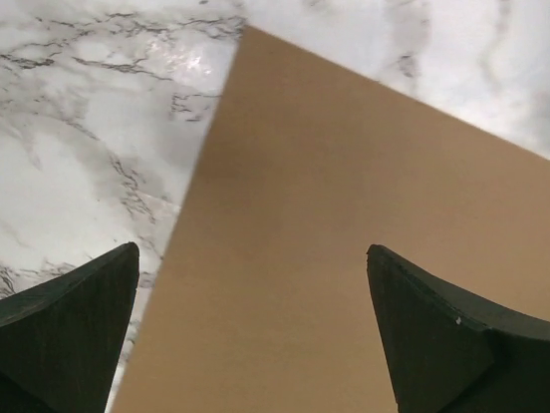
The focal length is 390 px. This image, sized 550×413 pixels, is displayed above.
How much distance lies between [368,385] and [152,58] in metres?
0.256

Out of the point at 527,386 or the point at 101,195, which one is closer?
the point at 527,386

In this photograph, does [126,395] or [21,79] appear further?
[126,395]

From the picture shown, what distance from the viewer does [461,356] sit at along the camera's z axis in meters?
0.077

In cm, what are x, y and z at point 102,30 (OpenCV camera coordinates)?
(-8.4, -8.6, 18.7)

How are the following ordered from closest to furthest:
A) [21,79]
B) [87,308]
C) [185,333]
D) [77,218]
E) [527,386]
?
1. [527,386]
2. [87,308]
3. [21,79]
4. [77,218]
5. [185,333]

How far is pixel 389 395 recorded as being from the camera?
0.287 meters

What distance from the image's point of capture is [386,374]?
279mm

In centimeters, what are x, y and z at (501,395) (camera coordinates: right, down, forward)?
(3.7, 3.1, 6.4)

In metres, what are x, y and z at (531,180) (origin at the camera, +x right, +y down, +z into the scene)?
(0.154, -0.016, 0.234)

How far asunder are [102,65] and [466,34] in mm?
187

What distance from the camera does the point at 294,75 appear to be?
7.95 inches

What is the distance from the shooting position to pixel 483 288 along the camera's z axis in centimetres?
25.9

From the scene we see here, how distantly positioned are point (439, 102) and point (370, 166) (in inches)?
1.98

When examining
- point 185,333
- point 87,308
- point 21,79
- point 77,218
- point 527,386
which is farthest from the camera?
point 185,333

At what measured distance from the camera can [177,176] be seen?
216 millimetres

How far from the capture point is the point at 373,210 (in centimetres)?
23.3

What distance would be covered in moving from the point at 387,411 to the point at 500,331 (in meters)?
0.264

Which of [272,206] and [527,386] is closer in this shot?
[527,386]

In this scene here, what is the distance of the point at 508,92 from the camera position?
21.4cm

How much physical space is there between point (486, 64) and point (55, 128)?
231 millimetres

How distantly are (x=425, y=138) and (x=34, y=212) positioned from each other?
22.4 centimetres

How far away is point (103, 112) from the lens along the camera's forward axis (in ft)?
0.658
